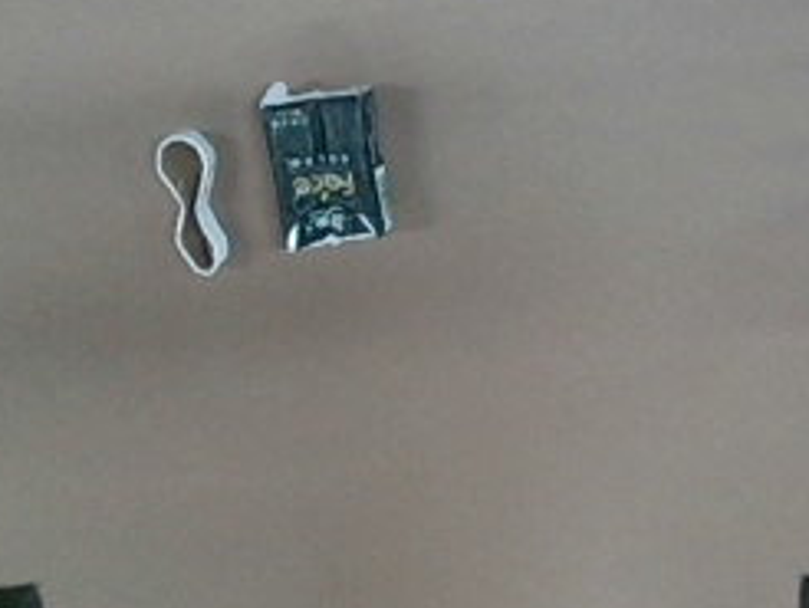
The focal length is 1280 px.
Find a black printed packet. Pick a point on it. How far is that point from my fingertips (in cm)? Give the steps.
Where the fingertips would meet: at (427, 603), depth ≈ 16.4 cm
Black printed packet: at (323, 133), depth ≈ 60.3 cm
Forward = object depth - fingertip depth = 60.3 - 16.4 = 43.9 cm
Right of the fingertips ≈ -7.8 cm
Down from the fingertips ≈ -6.3 cm
Total distance = √(forward² + right² + down²) = √(43.9² + (-7.8)² + (-6.3)²) = 45.0 cm
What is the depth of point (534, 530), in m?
0.681
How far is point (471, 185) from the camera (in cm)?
64.3
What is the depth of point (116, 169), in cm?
64.0
